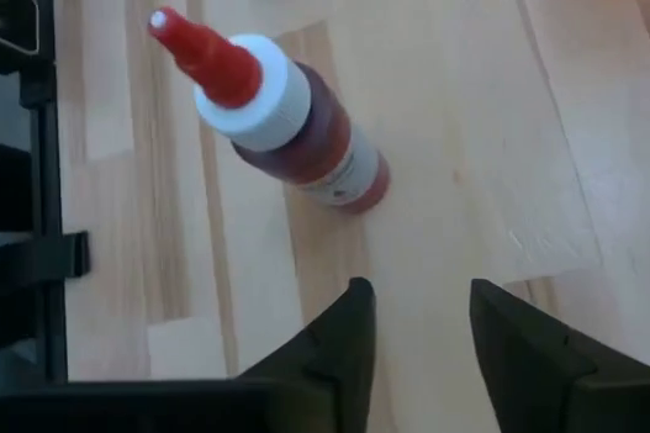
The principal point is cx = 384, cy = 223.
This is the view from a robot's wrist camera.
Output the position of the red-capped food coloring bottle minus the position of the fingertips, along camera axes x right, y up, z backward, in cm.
[-4.0, 4.9, 1.1]
